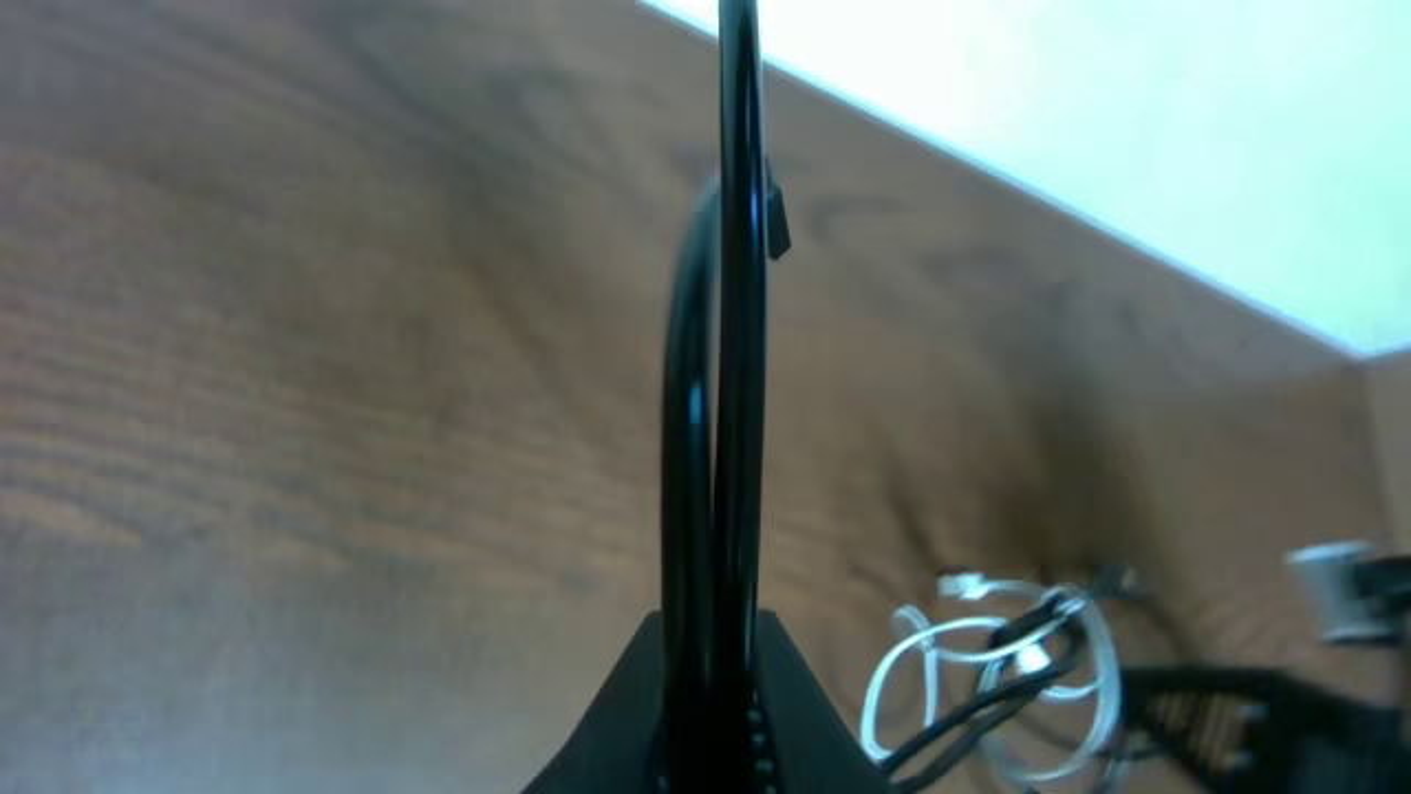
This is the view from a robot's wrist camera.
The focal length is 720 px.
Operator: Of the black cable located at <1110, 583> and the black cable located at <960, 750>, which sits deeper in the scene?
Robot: black cable located at <1110, 583>
